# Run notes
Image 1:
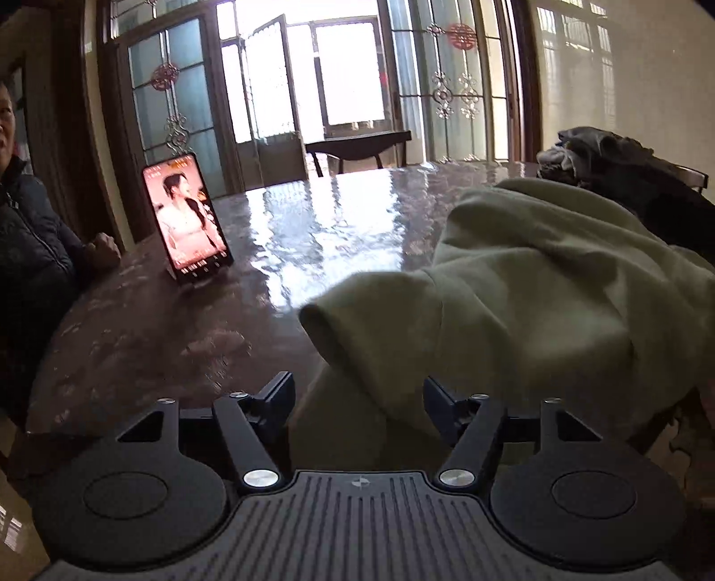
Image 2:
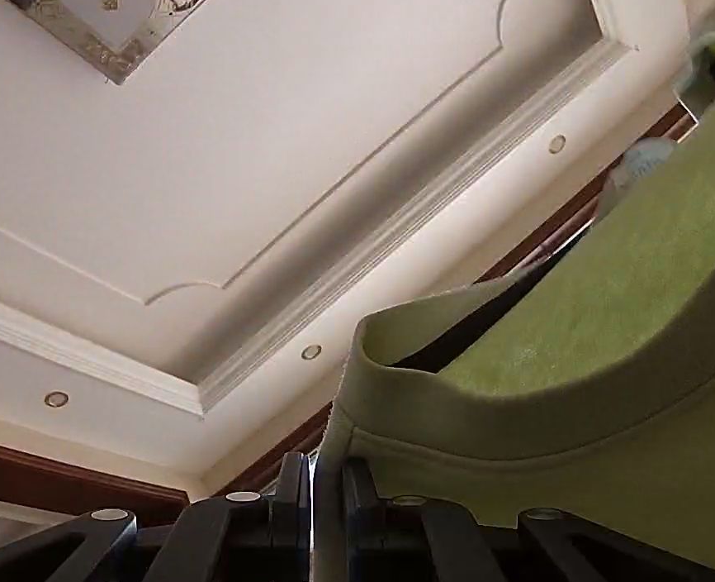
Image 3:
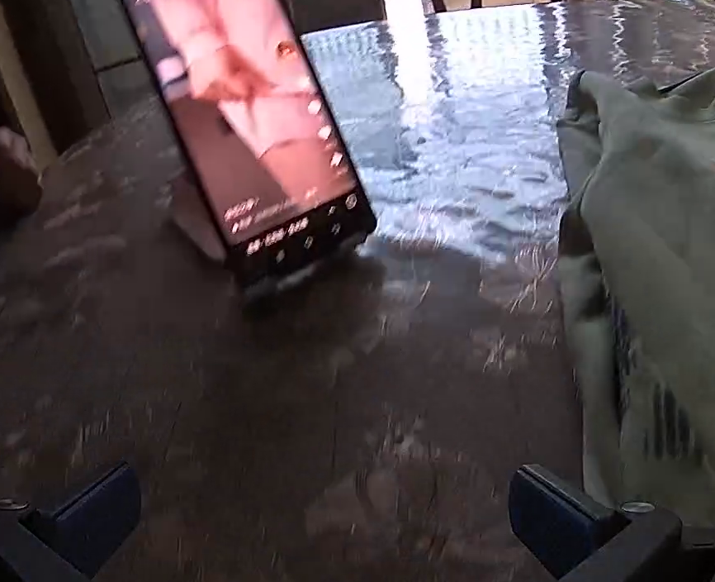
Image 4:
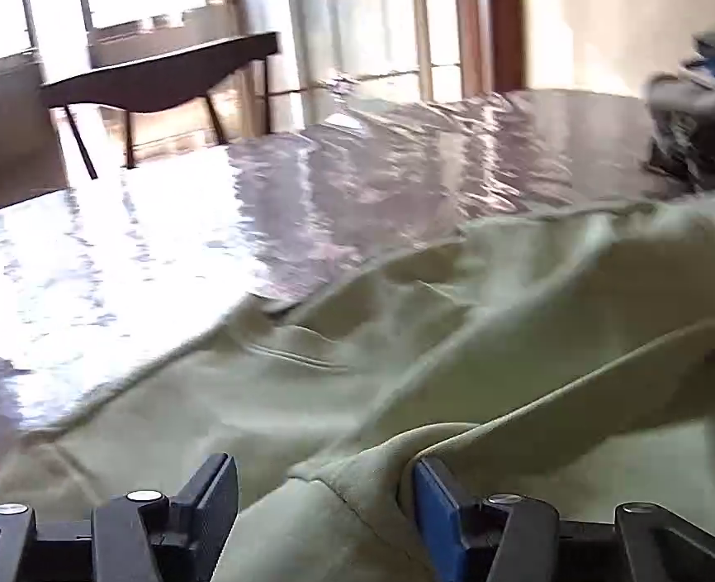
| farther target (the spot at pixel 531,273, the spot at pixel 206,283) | the spot at pixel 206,283 |
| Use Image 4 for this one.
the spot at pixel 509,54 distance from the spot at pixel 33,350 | 2.64 m |
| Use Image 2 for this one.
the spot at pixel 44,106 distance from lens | 1.85 m |
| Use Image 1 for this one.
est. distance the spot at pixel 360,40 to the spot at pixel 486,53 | 1.02 m |
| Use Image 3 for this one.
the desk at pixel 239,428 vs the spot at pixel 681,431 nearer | the spot at pixel 681,431 |
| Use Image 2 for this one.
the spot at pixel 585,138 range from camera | 2.77 m |
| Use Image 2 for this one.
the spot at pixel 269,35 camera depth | 2.05 m |
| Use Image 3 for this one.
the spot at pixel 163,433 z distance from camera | 0.23 m |
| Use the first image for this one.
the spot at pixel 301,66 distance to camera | 2.12 m |
